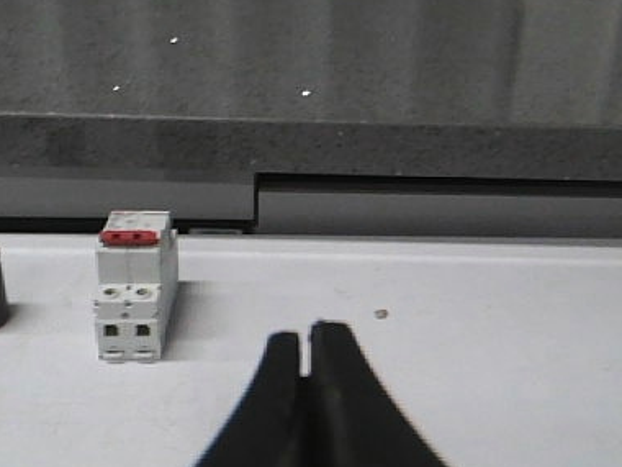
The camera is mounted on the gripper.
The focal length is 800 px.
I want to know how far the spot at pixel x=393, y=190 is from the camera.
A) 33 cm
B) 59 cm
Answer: B) 59 cm
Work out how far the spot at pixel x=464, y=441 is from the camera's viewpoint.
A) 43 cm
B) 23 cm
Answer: A) 43 cm
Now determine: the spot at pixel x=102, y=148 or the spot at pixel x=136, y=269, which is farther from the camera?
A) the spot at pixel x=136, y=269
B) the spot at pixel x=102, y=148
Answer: B) the spot at pixel x=102, y=148
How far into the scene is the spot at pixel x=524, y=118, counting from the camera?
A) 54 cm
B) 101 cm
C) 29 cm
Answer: A) 54 cm
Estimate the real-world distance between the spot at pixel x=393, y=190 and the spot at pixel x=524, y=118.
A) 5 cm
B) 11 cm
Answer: B) 11 cm
